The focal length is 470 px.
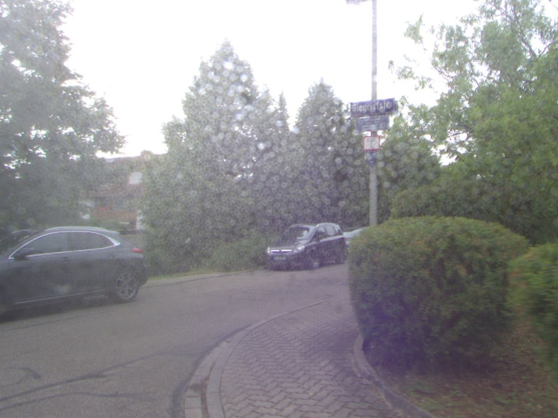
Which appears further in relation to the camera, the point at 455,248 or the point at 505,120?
the point at 505,120

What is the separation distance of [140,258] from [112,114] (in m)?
6.13

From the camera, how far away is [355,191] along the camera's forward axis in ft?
94.0

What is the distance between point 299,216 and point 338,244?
5637mm

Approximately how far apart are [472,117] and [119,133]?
1086 cm

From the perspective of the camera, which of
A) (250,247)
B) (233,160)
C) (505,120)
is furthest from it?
(233,160)

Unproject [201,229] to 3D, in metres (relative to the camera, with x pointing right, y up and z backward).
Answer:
(-3.36, -0.87, -20.67)

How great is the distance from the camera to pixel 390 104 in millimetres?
6502

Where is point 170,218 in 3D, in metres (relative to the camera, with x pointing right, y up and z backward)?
(-4.91, -0.40, -21.77)

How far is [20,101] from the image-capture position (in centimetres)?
1229

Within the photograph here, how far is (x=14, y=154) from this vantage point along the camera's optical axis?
44.9 feet

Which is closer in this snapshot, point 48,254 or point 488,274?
point 488,274

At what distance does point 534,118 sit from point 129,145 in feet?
39.3

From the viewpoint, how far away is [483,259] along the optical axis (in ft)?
13.4

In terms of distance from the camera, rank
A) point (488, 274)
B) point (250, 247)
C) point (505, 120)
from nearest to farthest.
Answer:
1. point (488, 274)
2. point (505, 120)
3. point (250, 247)

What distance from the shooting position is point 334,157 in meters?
28.6

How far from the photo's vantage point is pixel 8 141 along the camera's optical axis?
11637 mm

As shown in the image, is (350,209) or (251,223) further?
(350,209)

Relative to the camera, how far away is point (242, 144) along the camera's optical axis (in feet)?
70.2

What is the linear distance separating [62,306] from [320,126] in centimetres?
2233

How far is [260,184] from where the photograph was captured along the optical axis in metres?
21.3

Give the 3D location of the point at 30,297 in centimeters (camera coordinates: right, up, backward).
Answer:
(-407, -140, -795)

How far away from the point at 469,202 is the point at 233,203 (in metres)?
14.5
